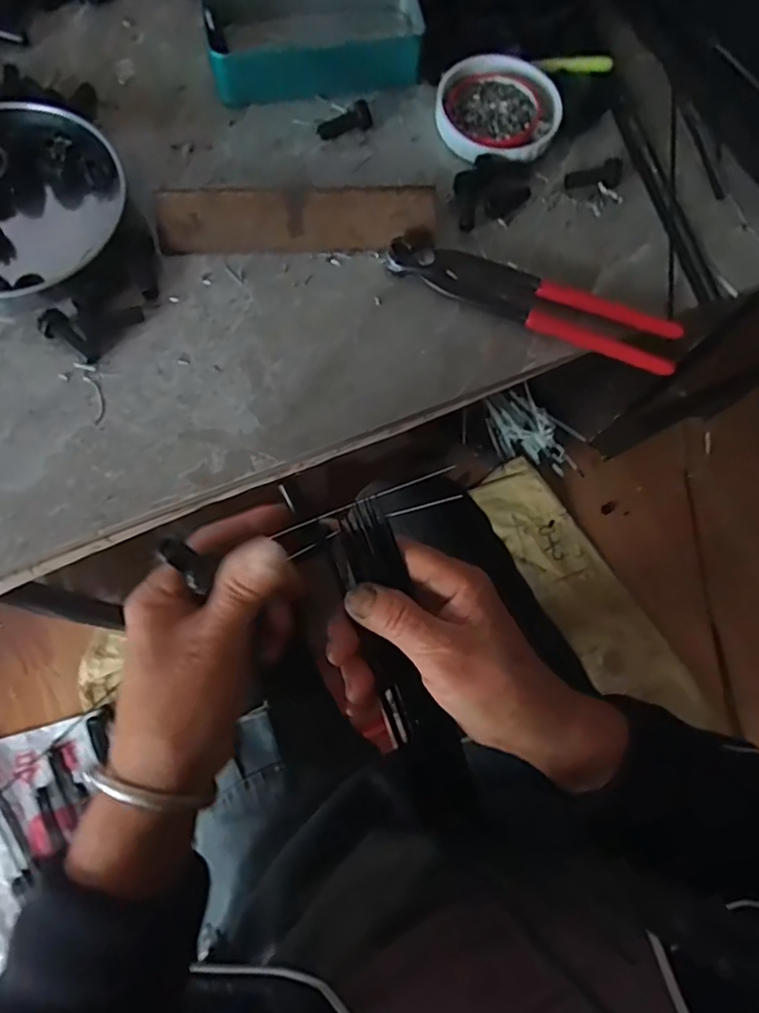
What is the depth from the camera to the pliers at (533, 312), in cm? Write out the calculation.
Opposite edges: (386, 264), (675, 364)
Actual span parallel to the image plane: about 20.0 cm
Span in pixels = sqrt((675 - 386)^2 + (364 - 264)^2) = 306 px
Focal length: about 590 px
Depth = focal length * actual span / span in pixels = 590 * 20.0 / 306 = 38.6 cm
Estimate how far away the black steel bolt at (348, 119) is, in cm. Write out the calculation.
Opposite edges: (318, 136), (370, 110)
Actual span parallel to the image plane: about 4.1 cm
Span in pixels = sqrt((370 - 318)^2 + (136 - 110)^2) = 58 px
Depth = focal length * actual span / span in pixels = 590 * 4.1 / 58 = 41.7 cm
